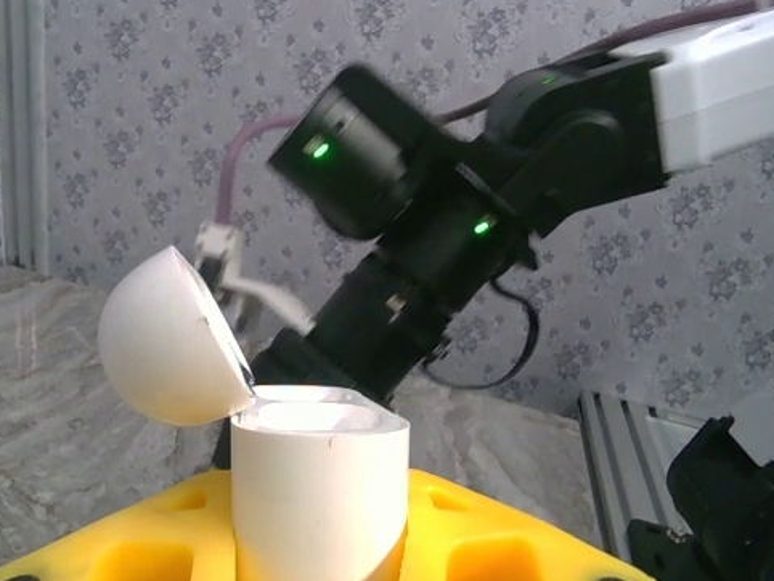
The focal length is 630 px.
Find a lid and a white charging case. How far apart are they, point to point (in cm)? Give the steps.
Lid: at (169, 341), depth ~ 6.9 cm
White charging case: at (318, 509), depth ~ 6.6 cm
Offset across the image ~ 2.4 cm
Depth offset = 6.9 - 6.6 = 0.3 cm
Total distance = sqrt(offset across the image**2 + depth offset**2) = sqrt(2.4**2 + 0.3**2) = 2.4 cm
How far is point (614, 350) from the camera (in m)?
0.690
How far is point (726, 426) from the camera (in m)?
0.383
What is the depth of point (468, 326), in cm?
72.9
